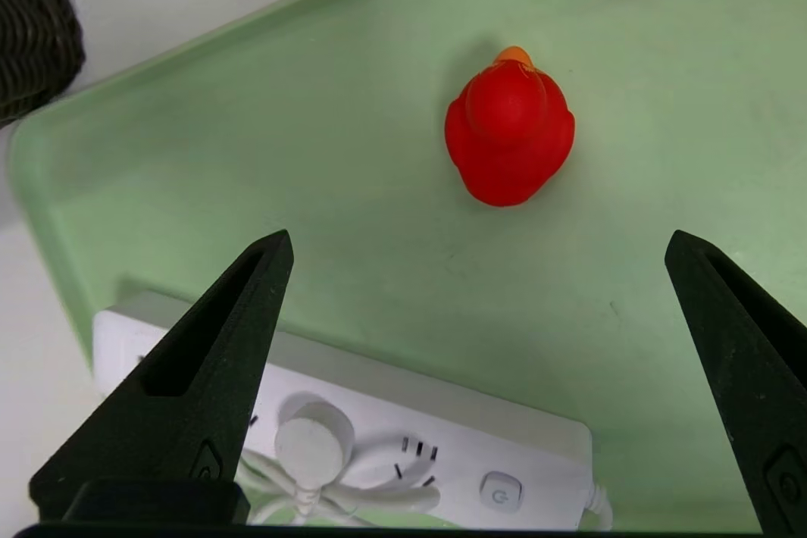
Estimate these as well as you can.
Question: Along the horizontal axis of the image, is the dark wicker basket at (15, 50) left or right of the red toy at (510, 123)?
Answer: Left

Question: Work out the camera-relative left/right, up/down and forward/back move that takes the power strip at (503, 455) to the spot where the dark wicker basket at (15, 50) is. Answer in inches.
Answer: 7.8 inches to the left; 6.4 inches up; 0.2 inches forward

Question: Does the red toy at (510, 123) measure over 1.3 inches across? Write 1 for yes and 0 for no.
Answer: 1

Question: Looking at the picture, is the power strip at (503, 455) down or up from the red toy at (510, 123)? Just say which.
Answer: Down

